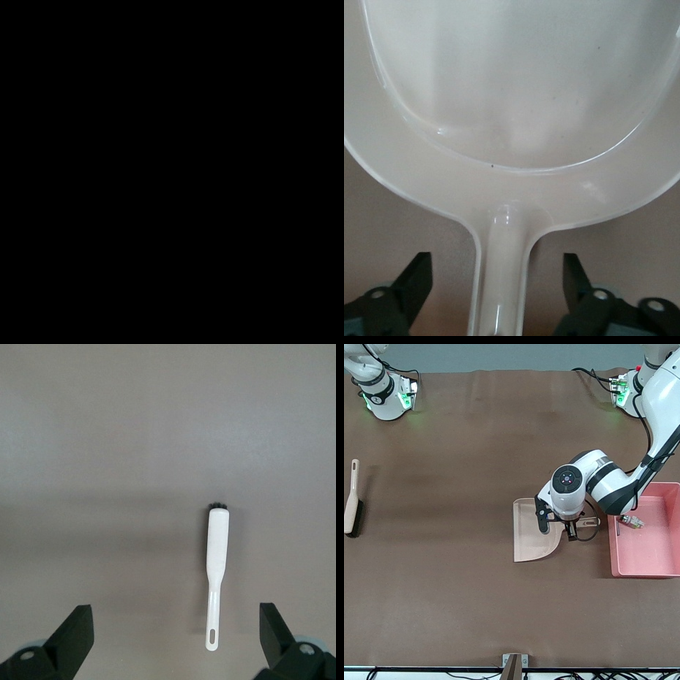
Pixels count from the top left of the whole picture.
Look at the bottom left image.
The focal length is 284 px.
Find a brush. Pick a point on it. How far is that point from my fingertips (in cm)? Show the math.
Where the fingertips would meet: pixel (176, 608), depth ≈ 16.4 cm
Brush: pixel (217, 547), depth ≈ 54.8 cm
Forward = object depth − fingertip depth = 54.8 − 16.4 = 38.4 cm
Right of the fingertips ≈ 5.5 cm
Down from the fingertips ≈ 2.2 cm
Distance = √(forward² + right² + down²) = √(38.4² + 5.5² + 2.2²) = 38.9 cm
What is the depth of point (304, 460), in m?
0.569
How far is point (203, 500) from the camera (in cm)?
58.3
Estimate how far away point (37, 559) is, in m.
0.605
